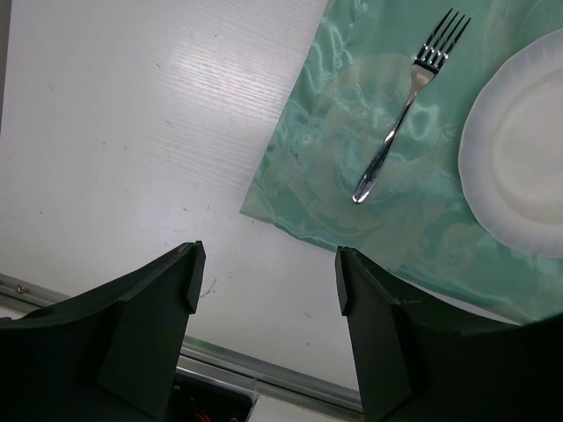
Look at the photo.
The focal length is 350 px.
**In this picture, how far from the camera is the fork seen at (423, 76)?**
0.324m

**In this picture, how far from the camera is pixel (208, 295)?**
0.414m

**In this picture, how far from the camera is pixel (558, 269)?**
0.369m

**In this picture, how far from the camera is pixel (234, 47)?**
0.331m

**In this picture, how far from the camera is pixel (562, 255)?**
0.333m

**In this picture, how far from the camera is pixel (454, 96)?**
0.327m

